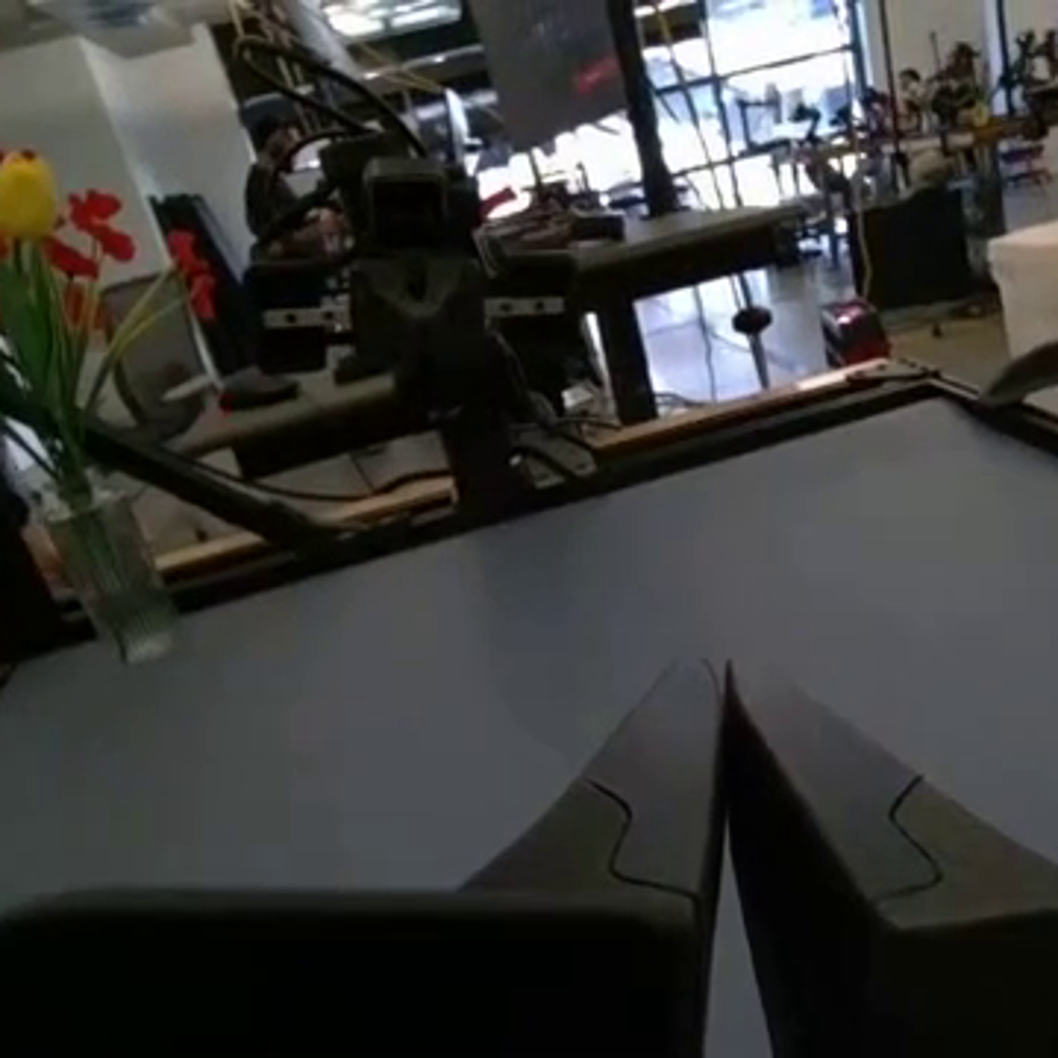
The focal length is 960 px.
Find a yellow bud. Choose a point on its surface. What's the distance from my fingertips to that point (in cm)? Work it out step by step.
Where the fingertips would meet: pixel (727, 697), depth ≈ 10.9 cm
Yellow bud: pixel (22, 192), depth ≈ 52.4 cm
Ahead = object depth - fingertip depth = 52.4 - 10.9 = 41.5 cm
Right of the fingertips ≈ -35.0 cm
Down from the fingertips ≈ -20.8 cm
Straight-line distance = sqrt(ahead^2 + right^2 + down^2) = sqrt(41.5^2 + (-35.0)^2 + (-20.8)^2) = 58.1 cm
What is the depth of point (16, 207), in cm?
52.6
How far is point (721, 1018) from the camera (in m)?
0.282
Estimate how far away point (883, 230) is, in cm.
498.2
